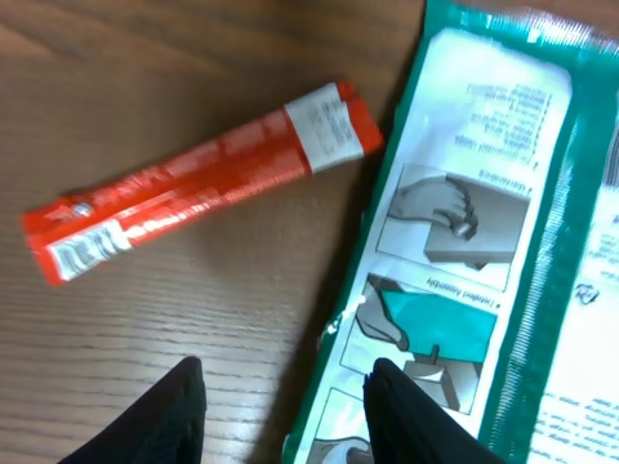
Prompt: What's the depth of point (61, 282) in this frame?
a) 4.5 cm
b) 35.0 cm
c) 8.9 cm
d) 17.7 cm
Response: d)

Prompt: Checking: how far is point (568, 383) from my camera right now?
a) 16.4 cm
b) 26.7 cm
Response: a)

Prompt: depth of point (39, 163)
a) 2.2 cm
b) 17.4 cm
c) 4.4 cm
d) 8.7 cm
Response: b)

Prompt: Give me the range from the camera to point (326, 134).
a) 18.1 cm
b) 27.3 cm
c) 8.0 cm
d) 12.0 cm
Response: a)

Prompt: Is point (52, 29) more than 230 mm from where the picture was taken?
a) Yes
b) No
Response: b)

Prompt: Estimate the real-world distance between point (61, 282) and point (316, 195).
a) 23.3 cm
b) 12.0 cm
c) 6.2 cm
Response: b)

